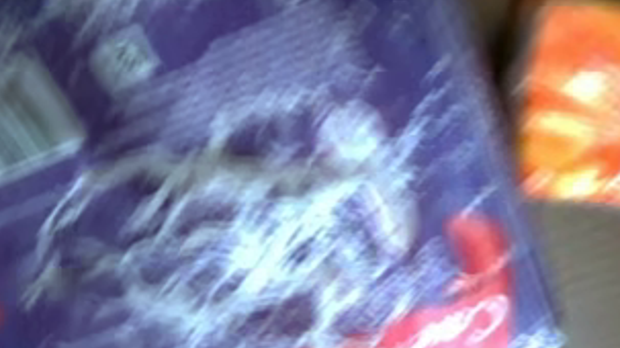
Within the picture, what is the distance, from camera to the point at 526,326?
15.0 cm

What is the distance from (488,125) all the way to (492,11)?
0.188ft

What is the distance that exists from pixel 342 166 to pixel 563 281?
109mm

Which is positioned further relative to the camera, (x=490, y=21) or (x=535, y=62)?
(x=490, y=21)

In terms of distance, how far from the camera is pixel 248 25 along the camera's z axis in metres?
0.131

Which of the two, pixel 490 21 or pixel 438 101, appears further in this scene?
pixel 490 21

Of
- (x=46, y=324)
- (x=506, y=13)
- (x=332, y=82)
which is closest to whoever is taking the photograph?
(x=332, y=82)

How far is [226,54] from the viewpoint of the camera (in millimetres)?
132

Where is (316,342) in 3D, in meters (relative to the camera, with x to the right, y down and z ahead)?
(0.002, 0.038, 0.150)

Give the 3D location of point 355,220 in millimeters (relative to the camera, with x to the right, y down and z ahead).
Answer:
(10, 10, 139)

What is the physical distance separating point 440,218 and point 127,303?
0.225ft

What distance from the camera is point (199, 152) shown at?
0.451 ft

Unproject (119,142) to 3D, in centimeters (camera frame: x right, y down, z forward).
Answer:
(-3.5, -0.6, 13.9)

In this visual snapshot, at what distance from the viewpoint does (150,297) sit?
147mm

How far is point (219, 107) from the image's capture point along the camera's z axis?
0.442 ft

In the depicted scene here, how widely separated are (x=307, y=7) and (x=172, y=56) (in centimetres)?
2.7

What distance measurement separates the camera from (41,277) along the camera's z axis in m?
0.148

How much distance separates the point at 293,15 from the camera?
0.426 feet

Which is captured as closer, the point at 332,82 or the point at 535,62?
the point at 332,82

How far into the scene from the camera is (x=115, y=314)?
0.489ft

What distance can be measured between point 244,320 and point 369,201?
39mm

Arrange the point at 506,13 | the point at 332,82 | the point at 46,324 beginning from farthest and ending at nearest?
the point at 506,13
the point at 46,324
the point at 332,82

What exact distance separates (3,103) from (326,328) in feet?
0.250
